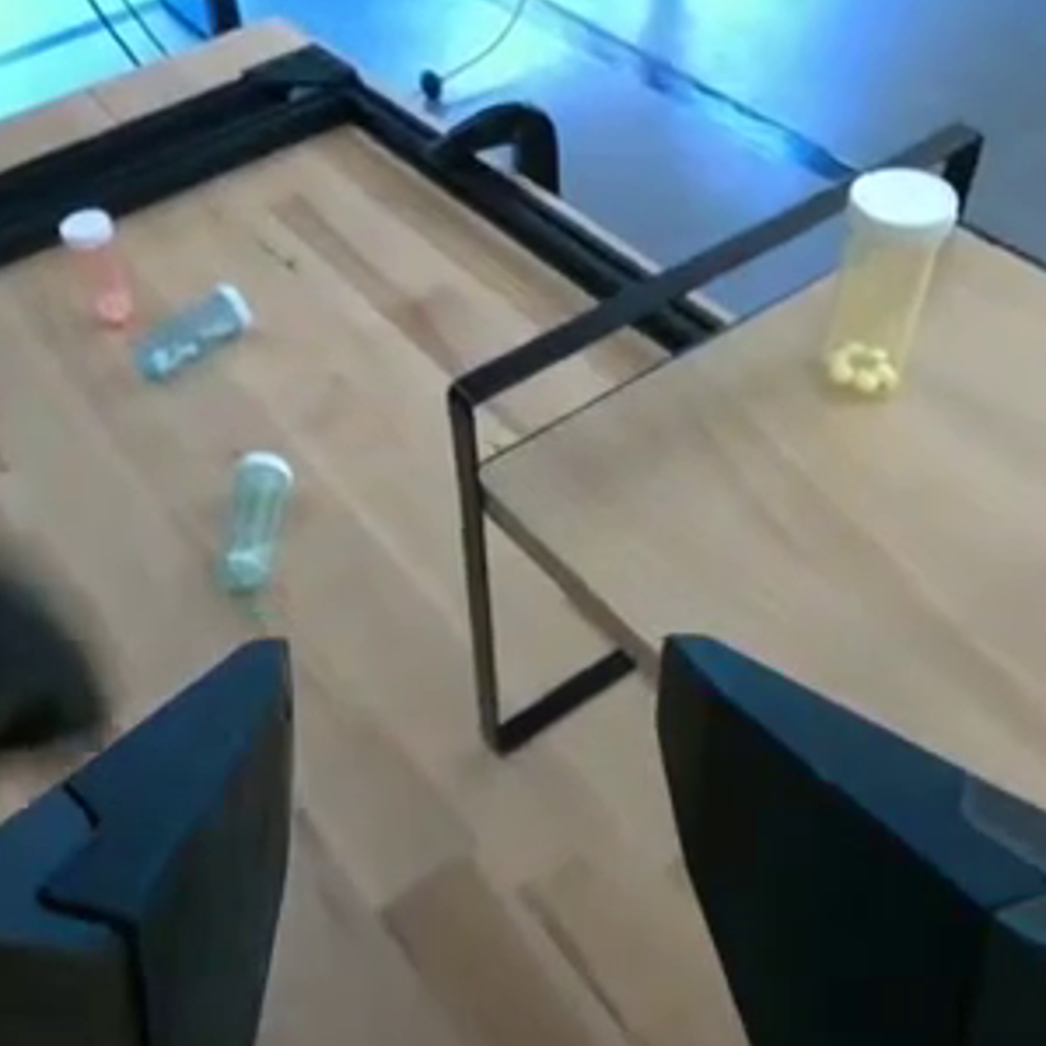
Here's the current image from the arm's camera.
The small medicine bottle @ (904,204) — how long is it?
Approximately 66 millimetres.
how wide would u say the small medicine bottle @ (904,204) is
Probably around 24 millimetres.
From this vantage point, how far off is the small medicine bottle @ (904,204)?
Maybe 292 millimetres.
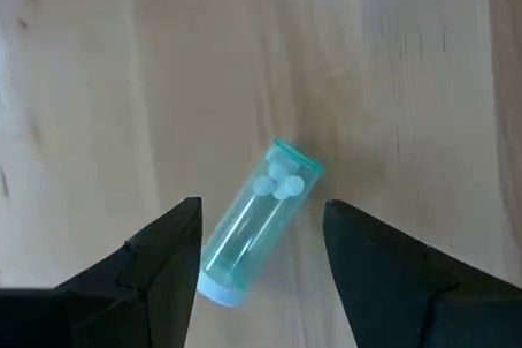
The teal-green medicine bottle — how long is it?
Approximately 65 millimetres.
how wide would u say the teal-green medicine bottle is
Probably around 23 millimetres.
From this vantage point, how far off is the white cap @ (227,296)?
Maybe 143 millimetres.
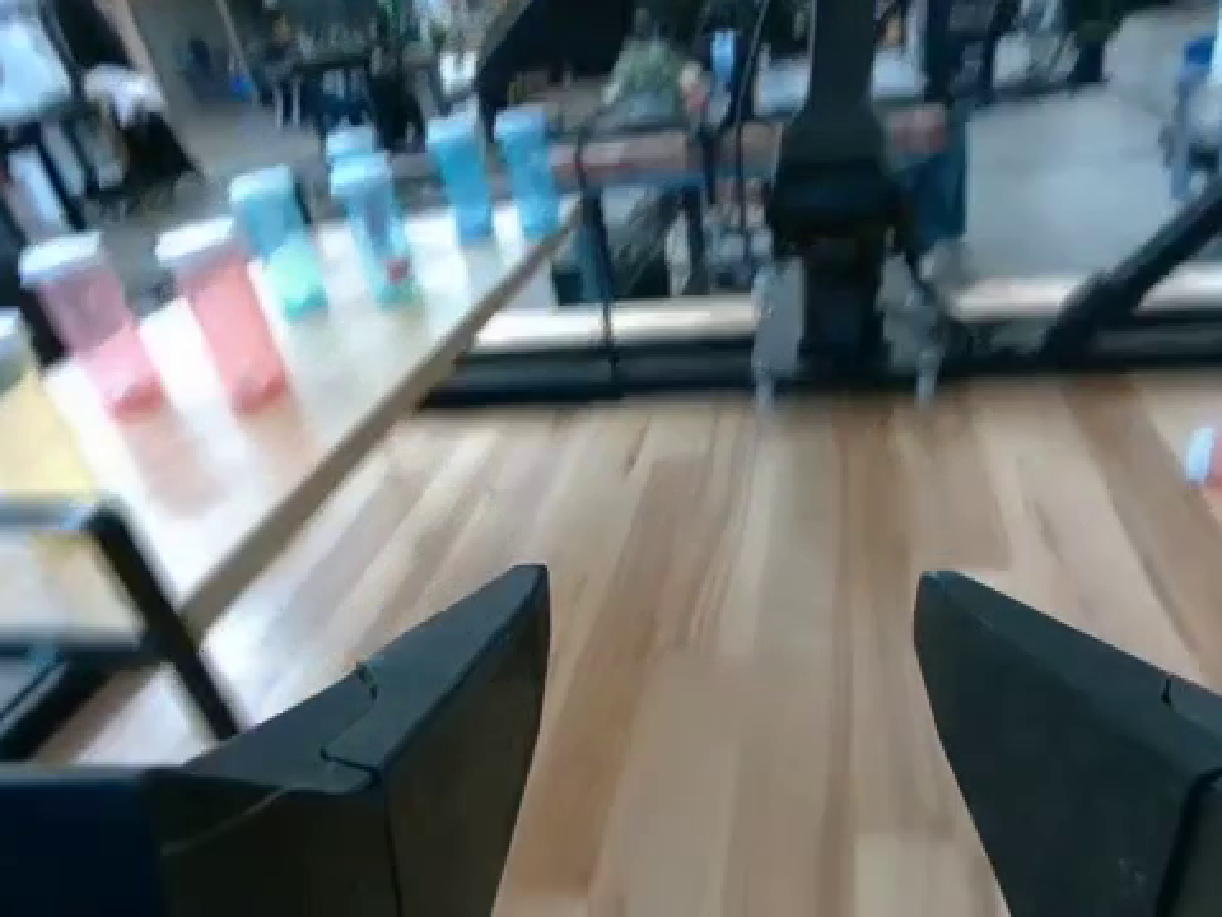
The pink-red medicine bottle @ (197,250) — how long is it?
Approximately 65 millimetres.
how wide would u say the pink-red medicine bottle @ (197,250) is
Probably around 23 millimetres.
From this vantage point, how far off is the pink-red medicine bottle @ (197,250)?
Maybe 277 millimetres.
